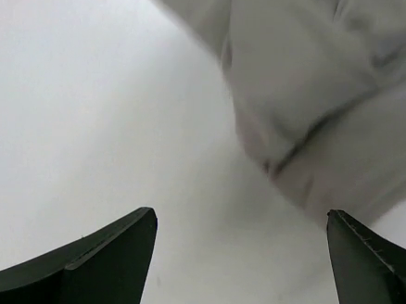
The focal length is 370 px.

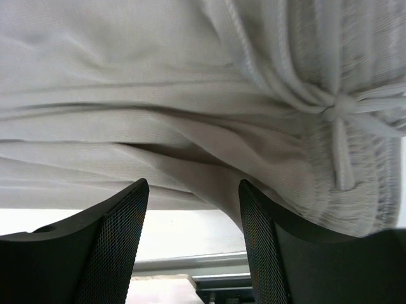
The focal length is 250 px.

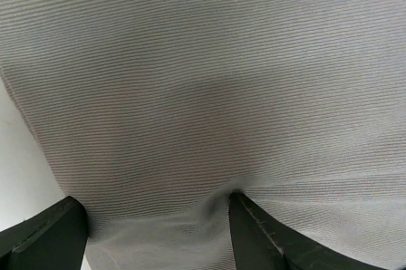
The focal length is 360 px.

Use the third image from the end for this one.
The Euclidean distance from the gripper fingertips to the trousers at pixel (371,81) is 13.5 cm.
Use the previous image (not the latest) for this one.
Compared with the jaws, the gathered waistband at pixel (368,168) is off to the right.
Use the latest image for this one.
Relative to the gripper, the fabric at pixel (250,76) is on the right.
